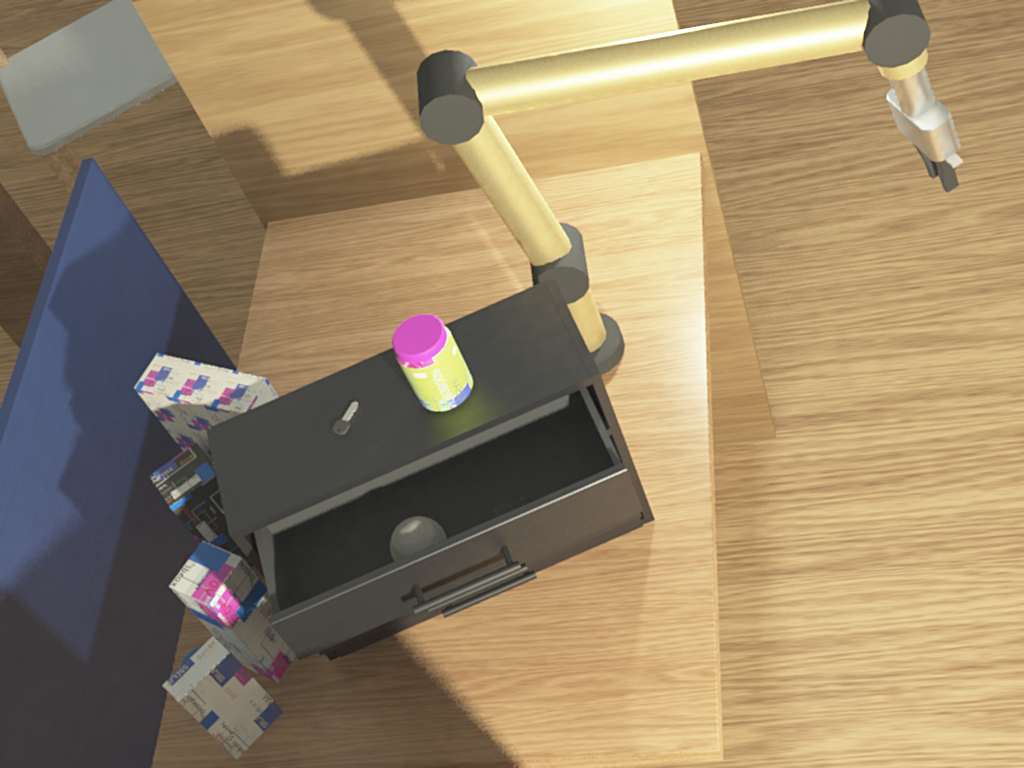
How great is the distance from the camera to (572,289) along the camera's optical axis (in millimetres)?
1991

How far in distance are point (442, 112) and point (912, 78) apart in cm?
56.8

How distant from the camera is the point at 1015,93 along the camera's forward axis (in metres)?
3.33

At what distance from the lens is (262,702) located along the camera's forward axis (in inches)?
74.54

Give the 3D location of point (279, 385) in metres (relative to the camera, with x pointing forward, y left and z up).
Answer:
(2.291, 0.359, -0.002)

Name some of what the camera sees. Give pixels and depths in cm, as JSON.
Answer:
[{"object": "jar", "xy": [432, 362], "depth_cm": 167.3}]

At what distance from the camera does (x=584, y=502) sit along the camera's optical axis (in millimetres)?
1659

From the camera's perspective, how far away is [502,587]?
6.176 feet

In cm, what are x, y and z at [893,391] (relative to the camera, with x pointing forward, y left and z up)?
(293.6, -75.5, -1.5)

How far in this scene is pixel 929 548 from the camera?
2.71m

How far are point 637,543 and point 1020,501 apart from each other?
1.09 metres

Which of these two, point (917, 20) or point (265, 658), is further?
point (265, 658)

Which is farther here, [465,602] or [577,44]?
[577,44]

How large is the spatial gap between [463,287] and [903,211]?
130.7 centimetres

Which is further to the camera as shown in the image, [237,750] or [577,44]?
[577,44]

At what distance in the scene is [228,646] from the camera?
1940mm

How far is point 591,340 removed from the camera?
6.879 feet

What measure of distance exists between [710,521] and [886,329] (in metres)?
1.25
